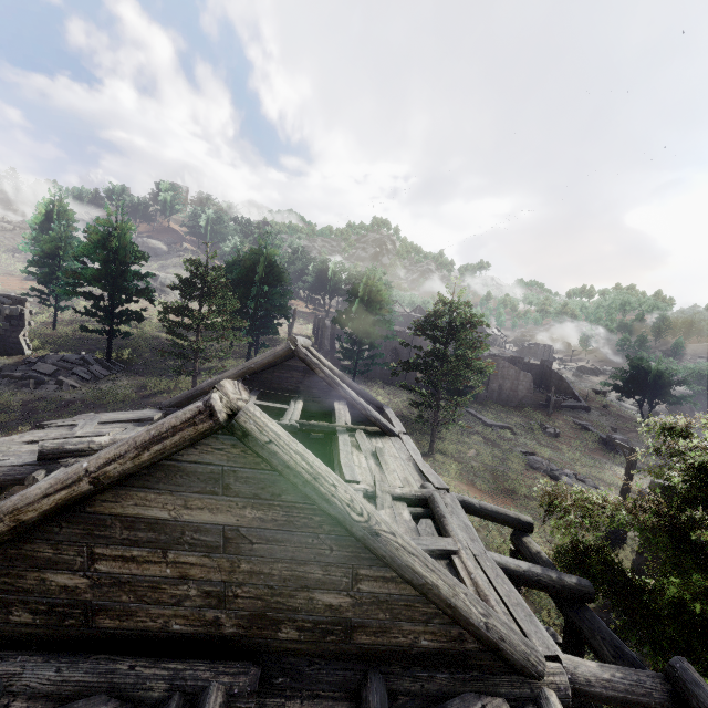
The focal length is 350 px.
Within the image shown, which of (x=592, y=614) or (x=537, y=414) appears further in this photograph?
(x=537, y=414)

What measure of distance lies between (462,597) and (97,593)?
4.30 m

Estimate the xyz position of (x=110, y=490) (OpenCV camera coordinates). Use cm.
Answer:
(-267, 150, 388)

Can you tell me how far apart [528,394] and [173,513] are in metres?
48.6

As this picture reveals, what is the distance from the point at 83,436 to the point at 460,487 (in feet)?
57.5

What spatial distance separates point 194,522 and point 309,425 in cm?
964

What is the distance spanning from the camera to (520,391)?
149ft

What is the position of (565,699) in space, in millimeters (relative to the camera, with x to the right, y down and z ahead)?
(2712, 4425, 4531)

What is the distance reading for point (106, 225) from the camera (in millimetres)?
24156

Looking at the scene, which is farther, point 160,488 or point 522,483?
point 522,483

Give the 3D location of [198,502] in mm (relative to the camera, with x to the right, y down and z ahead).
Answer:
(-1743, 1669, 3971)

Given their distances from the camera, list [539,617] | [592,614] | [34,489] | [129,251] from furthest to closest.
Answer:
[129,251]
[539,617]
[592,614]
[34,489]

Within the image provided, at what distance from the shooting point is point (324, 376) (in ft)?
43.3

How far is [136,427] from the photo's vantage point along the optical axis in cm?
1084

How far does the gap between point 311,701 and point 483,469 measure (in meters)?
21.0

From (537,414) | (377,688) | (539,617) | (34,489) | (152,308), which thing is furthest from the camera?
(152,308)

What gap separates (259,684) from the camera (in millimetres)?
4094

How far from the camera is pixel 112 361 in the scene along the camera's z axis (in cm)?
2620

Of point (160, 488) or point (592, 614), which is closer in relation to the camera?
point (160, 488)

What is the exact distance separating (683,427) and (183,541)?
1035cm

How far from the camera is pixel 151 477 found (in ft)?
12.8

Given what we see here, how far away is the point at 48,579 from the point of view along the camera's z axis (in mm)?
3957

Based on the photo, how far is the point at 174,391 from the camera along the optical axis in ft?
78.2
